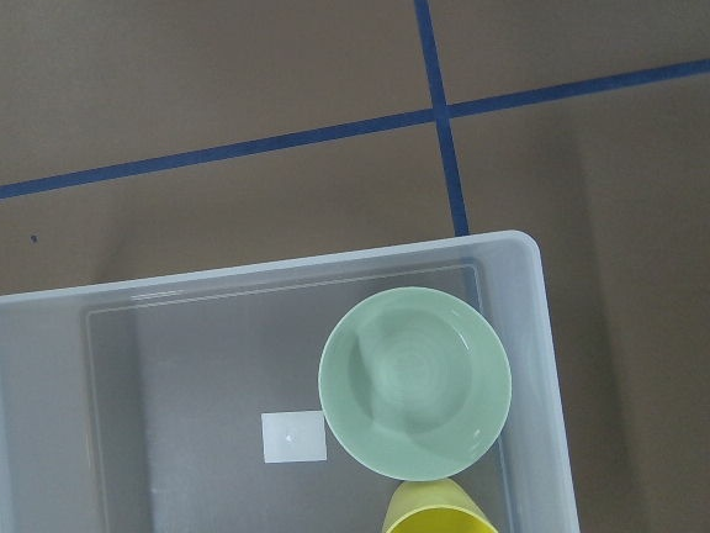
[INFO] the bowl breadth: 4.8 inches
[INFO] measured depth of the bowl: 15.8 inches
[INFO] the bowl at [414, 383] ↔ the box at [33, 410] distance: 11.0 inches
